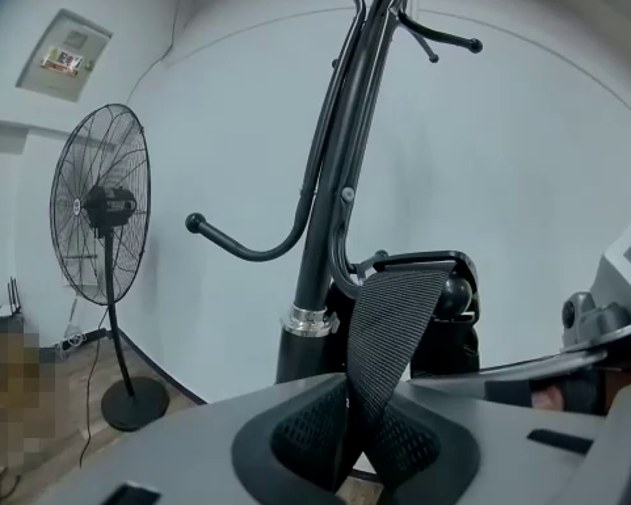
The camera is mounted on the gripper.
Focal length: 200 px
(1) Of the surface at x=352, y=188 and the surface at x=303, y=144, which one is farther from the camera?
Solution: the surface at x=303, y=144
(2) Tell me the distance from the camera to the surface at x=305, y=329.
Solution: about 19.5 cm
(3) If I'm looking through this camera, how far away is the surface at x=272, y=352?
Solution: about 76.0 cm
(4) What's the range from the camera to the surface at x=311, y=255?
Solution: about 18.7 cm
(5) Which is at less depth: the surface at x=230, y=173 or the surface at x=319, y=219?
Solution: the surface at x=319, y=219
(6) Estimate the distance that separates the surface at x=311, y=255 and the surface at x=230, y=173.
Solution: about 81.0 cm
(7) need distance the surface at x=352, y=188 to the surface at x=303, y=144
Solution: about 63.6 cm
(8) how far is the surface at x=272, y=352 from the surface at x=319, y=219 in real life
Solution: about 75.1 cm
